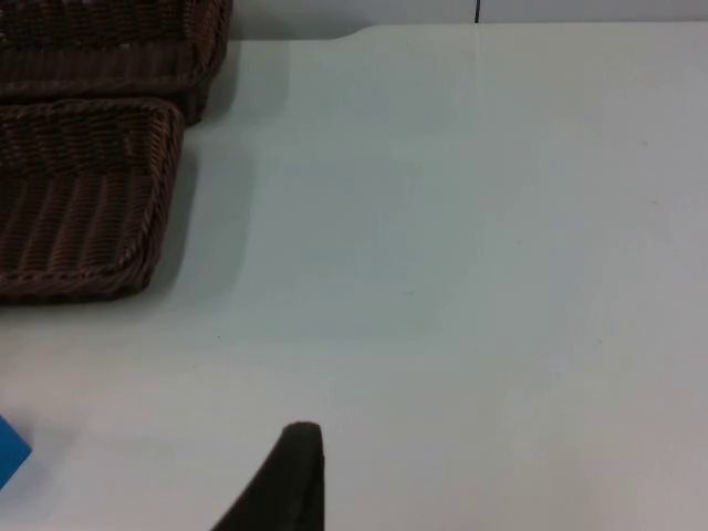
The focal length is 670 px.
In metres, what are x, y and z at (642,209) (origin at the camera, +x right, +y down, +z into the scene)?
(0.226, -0.059, 0.530)

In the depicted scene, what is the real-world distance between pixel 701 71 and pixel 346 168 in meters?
0.35

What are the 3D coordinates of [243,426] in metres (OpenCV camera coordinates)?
(-0.069, 0.090, 0.428)

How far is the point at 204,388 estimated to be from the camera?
0.45m

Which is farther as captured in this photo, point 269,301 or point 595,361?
point 269,301

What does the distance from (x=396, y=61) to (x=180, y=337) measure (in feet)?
1.21

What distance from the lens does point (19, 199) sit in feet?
1.82

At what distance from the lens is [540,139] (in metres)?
0.59

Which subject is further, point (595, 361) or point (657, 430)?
point (595, 361)

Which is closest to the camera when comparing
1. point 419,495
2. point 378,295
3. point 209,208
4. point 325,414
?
point 419,495

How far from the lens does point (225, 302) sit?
49.2 centimetres

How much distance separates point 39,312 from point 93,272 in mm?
86

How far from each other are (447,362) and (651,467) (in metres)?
0.13

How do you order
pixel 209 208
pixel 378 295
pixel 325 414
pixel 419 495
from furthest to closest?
pixel 209 208
pixel 378 295
pixel 325 414
pixel 419 495

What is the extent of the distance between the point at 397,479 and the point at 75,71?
0.52 m

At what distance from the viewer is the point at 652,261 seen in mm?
496

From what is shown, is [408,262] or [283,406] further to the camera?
[408,262]

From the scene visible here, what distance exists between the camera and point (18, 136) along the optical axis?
1.831 feet

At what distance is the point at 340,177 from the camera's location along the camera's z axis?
1.877 feet

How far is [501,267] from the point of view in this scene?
50.0cm

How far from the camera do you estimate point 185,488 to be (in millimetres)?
404

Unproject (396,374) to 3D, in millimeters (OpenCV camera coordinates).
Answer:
(29, 60, 446)

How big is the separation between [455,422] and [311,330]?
0.389 feet
